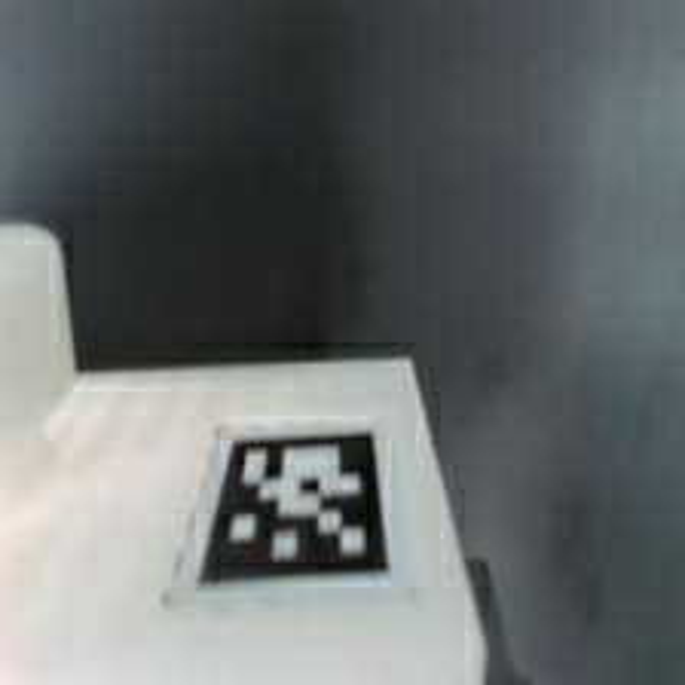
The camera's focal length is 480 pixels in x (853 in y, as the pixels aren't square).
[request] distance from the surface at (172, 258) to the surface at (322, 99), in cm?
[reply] around 3.7 cm
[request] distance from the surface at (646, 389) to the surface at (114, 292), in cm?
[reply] around 11.9 cm
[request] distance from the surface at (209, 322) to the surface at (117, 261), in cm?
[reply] around 2.0 cm
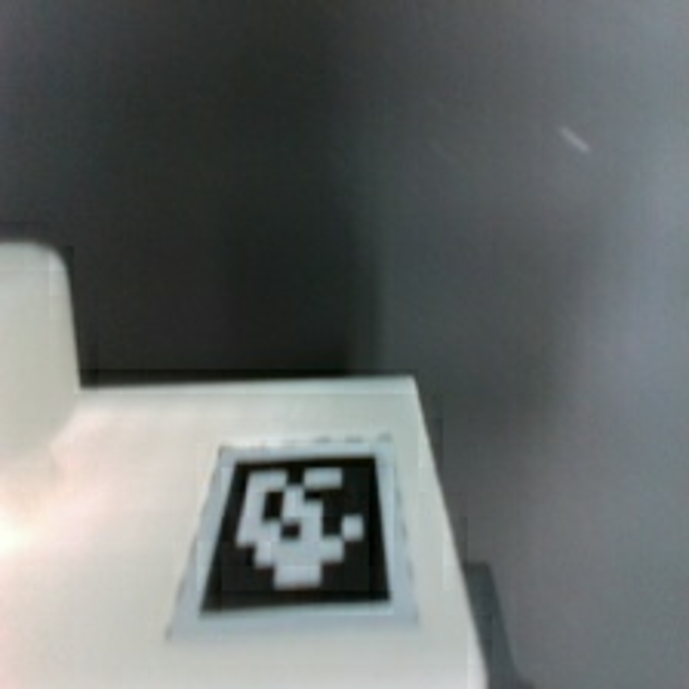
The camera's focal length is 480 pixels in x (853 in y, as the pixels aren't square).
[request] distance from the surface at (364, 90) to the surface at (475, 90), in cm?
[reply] around 2.4 cm
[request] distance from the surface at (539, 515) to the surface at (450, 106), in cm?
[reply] around 6.2 cm
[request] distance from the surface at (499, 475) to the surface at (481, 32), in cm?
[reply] around 5.9 cm
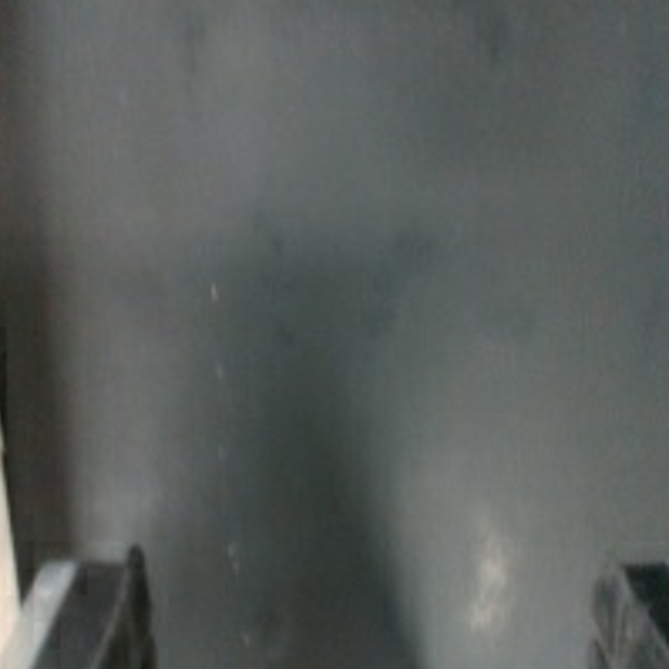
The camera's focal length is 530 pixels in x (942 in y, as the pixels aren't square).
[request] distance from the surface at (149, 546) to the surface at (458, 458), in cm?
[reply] around 8.1 cm
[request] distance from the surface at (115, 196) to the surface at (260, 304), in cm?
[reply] around 3.6 cm
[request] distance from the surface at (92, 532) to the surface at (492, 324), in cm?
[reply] around 10.6 cm
